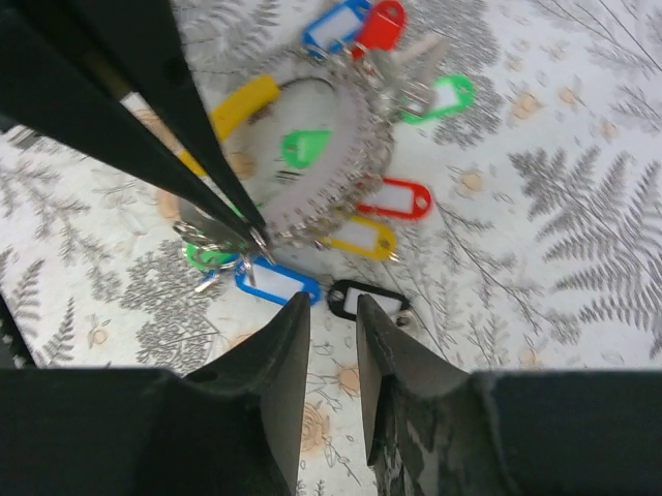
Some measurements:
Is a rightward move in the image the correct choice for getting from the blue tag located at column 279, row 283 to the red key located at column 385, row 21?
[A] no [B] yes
B
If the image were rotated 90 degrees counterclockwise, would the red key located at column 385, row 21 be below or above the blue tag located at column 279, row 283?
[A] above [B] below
A
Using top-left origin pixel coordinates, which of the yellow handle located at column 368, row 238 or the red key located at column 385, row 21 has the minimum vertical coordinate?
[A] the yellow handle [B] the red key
B
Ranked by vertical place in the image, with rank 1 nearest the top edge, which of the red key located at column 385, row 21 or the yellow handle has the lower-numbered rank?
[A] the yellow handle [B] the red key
B
